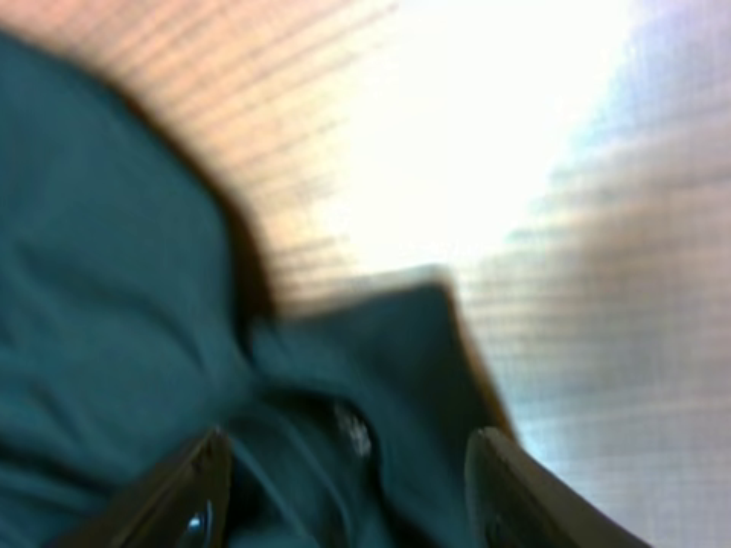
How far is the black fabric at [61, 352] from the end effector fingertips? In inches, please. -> 7.5 inches
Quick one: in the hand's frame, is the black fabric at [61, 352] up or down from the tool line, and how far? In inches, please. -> 2.4 inches down
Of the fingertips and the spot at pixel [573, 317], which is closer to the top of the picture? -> the spot at pixel [573, 317]
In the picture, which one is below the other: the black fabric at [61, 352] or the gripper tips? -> the gripper tips
